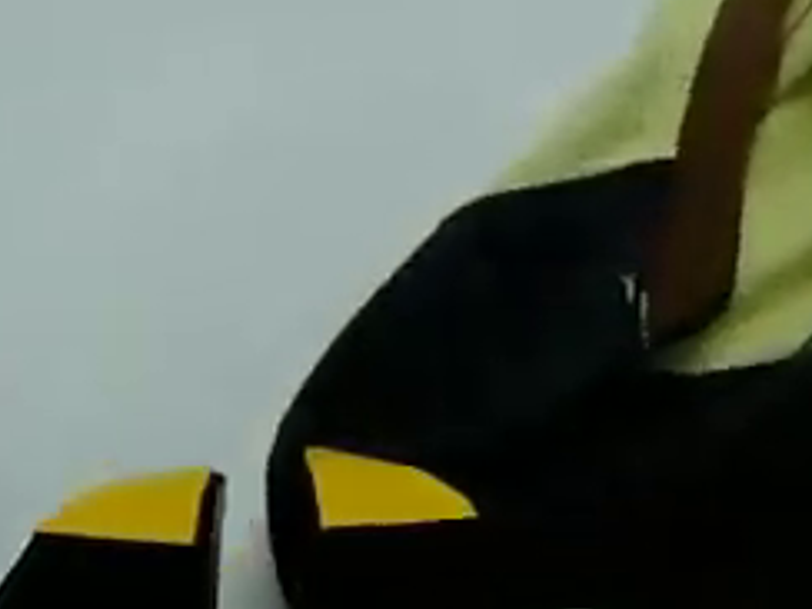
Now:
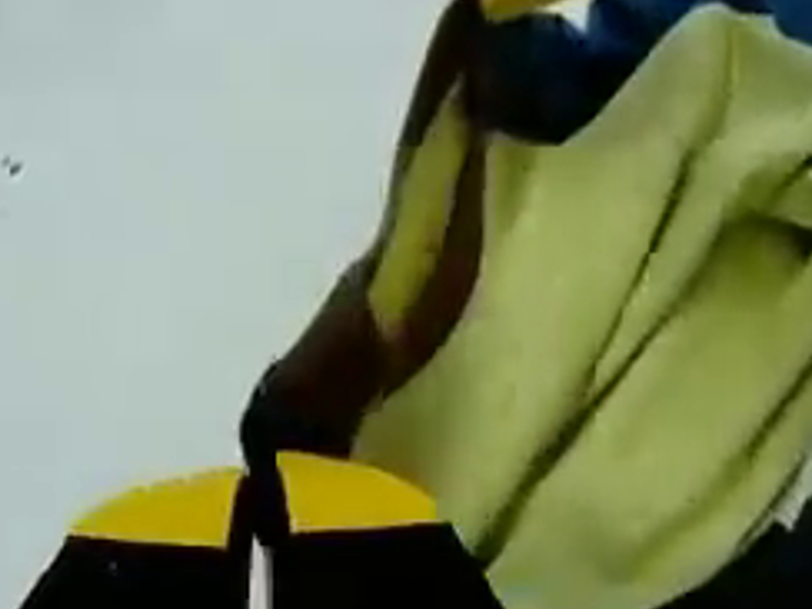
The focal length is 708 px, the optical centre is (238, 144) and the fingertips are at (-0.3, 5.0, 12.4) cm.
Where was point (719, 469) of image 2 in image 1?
[802, 255]
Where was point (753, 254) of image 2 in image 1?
out of view
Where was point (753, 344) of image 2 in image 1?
out of view
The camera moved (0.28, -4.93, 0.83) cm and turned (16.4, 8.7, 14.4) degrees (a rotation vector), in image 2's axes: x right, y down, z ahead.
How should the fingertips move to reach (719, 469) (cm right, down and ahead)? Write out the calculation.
In image 1: (802, 255)
Lens distortion: too large to triangulate
Estimated depth ≈ 13.6 cm
Right of the camera ≈ 12.4 cm
Down from the camera ≈ 8.3 cm
From the fingertips = (right, down, depth) - fingertips = (12.4, 8.3, 13.6) - (-0.3, 5.0, 12.4) = (12.7, 3.3, 1.2) cm
Between the fingers? no
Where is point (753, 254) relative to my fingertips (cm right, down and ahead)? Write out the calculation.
In image 1: out of view, so can't triangulate
Estimated depth ≈ 17.2 cm
Right of the camera ≈ 15.8 cm
Down from the camera ≈ 3.4 cm
From the fingertips = (right, down, depth) - fingertips = (15.8, 3.4, 17.2) - (-0.3, 5.0, 12.4) = (16.1, -1.6, 4.8) cm
Between the fingers? no
